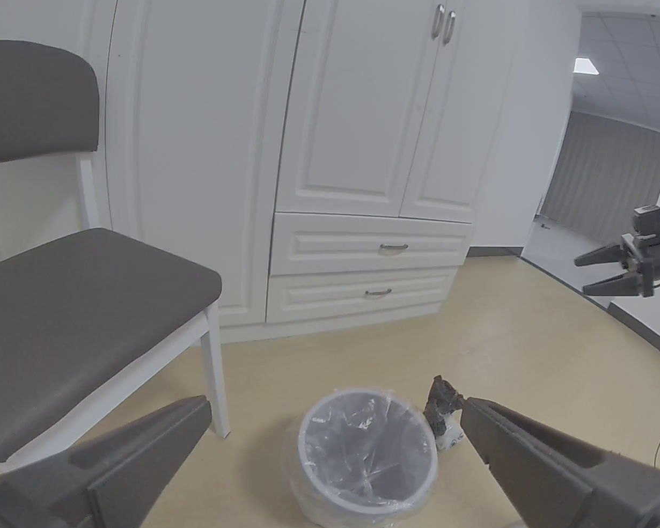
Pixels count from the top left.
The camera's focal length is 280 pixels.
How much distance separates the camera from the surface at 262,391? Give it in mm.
719 millimeters

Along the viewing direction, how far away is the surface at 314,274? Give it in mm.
847 millimeters

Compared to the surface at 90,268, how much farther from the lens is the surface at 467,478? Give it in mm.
196 millimeters

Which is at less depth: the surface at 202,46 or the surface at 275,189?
the surface at 202,46

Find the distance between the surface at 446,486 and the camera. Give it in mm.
523 millimeters

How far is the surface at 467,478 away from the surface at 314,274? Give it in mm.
711 millimeters

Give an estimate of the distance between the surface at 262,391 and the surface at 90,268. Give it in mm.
542 millimeters

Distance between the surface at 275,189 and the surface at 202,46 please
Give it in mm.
368 millimeters

